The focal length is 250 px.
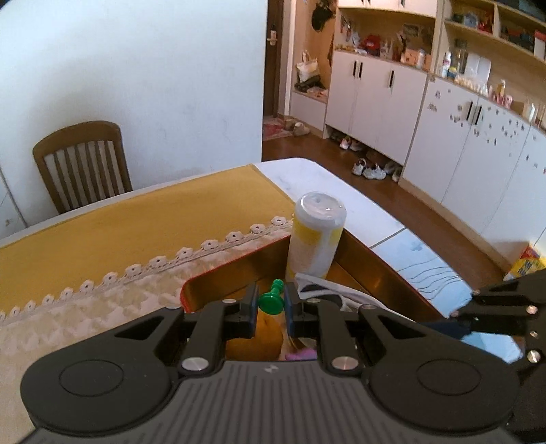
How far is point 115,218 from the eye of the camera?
0.355 meters

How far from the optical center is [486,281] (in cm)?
118.2

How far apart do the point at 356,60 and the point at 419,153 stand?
976mm

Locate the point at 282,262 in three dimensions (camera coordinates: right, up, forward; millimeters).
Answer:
(14, -39, 282)

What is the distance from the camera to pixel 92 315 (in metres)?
0.230

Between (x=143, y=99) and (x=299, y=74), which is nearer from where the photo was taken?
(x=143, y=99)

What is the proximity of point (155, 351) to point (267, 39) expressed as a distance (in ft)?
10.089

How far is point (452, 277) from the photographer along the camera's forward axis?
301mm

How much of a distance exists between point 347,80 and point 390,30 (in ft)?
2.315

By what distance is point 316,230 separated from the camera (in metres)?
0.205

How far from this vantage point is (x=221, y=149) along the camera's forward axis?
3.910 feet

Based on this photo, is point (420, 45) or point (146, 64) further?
point (420, 45)

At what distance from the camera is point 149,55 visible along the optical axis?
0.741 meters

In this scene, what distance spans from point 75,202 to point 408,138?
85.47 inches

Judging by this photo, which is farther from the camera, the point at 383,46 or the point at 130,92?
the point at 383,46

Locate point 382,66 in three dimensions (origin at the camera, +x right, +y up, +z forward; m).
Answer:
(0.899, 1.290, 1.608)

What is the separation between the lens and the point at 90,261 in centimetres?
28.7

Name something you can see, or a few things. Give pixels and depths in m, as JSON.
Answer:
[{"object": "green pawn", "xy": [272, 298], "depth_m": 0.142}]
